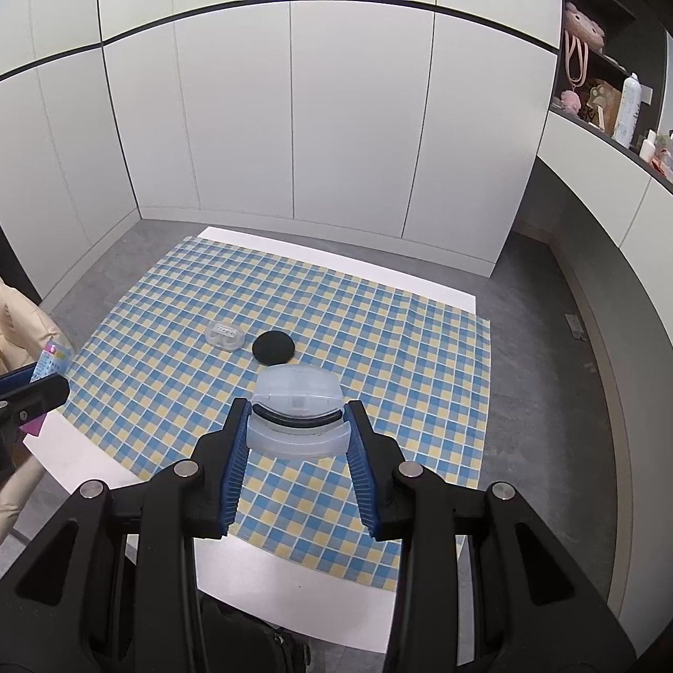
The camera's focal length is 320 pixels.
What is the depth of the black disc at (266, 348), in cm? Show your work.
Actual size ≈ 5.8 cm
Edge pixels: (251, 350), (294, 345)
Size in pixels = √((294 − 251)² + (350 − 345)²) = 43 px
Distance from the camera = focal length × actual size / size in pixels = 320 × 5.8 / 43 = 43.2 cm
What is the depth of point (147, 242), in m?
1.427
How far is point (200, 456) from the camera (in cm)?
8.3
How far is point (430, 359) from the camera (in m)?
0.416
